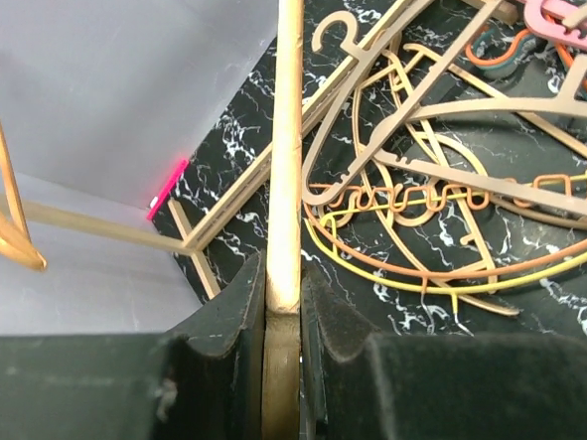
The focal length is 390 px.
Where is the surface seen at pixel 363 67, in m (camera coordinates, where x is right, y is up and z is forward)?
(0.100, 0.219, 0.557)

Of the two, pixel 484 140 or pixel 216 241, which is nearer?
pixel 484 140

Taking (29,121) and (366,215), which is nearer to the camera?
(366,215)

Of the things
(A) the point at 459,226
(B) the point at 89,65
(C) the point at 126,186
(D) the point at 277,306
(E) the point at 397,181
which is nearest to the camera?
(D) the point at 277,306

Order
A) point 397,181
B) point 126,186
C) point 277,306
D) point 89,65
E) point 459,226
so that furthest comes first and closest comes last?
point 126,186 > point 89,65 > point 397,181 > point 459,226 > point 277,306

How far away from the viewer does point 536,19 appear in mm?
435

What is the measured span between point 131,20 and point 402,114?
18.47 inches

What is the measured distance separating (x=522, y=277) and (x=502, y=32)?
0.322 metres

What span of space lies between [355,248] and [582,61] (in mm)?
330

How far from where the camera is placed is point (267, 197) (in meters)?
0.667

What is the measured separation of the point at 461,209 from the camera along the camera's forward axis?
462mm

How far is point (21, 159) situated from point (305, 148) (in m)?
0.496

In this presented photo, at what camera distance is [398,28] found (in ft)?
1.758

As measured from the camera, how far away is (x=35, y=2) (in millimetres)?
555

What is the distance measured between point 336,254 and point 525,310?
233mm

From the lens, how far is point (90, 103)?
676mm

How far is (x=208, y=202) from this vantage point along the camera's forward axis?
0.754 meters

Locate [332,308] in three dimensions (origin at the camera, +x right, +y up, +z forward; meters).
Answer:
(0.009, -0.021, 0.095)

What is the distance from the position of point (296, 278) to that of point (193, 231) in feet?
1.946

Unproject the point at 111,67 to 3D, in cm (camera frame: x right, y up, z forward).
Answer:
(-31.2, 26.3, 65.9)

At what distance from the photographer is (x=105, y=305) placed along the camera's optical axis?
0.568 meters

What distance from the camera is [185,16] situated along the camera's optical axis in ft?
2.205
